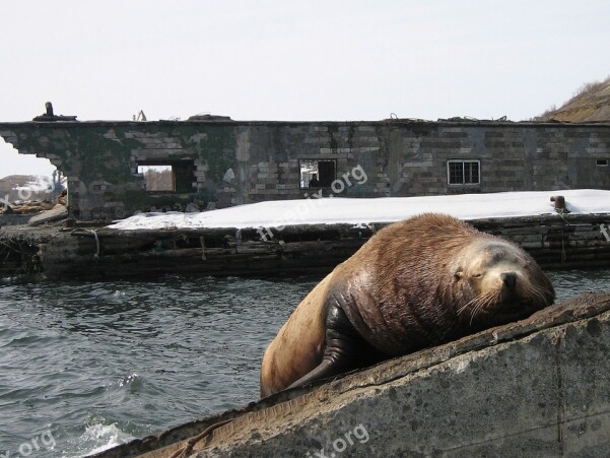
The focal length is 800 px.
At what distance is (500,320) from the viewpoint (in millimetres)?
3865

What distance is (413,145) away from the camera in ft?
85.1

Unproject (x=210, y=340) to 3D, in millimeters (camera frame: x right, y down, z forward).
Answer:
(-1299, 1540, 11141)

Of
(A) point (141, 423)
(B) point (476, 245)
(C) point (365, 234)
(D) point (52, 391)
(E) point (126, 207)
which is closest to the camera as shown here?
(B) point (476, 245)

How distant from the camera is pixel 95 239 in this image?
61.7 ft

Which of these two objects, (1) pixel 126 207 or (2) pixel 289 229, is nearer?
(2) pixel 289 229

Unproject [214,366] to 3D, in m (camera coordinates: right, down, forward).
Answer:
(-1.04, 1.58, 9.32)

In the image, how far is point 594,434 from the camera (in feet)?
11.0

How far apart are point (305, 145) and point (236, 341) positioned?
15190 millimetres

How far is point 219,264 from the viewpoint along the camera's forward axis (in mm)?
18753

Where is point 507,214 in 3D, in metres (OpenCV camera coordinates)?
(4.82, -0.34, 18.90)

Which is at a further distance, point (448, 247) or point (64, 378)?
point (64, 378)

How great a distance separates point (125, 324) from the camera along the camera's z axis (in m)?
12.8

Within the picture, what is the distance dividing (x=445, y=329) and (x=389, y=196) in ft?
72.1

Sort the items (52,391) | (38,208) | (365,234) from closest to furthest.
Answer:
(52,391) → (365,234) → (38,208)

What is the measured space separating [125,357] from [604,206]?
13.8 metres

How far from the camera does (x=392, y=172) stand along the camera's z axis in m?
25.9

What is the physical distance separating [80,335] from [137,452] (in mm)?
8789

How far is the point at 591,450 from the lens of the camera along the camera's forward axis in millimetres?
3347

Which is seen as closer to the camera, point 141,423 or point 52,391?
point 141,423

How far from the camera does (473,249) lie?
4.26m

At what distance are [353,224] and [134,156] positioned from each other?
9392 millimetres

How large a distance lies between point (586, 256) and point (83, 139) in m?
15.1
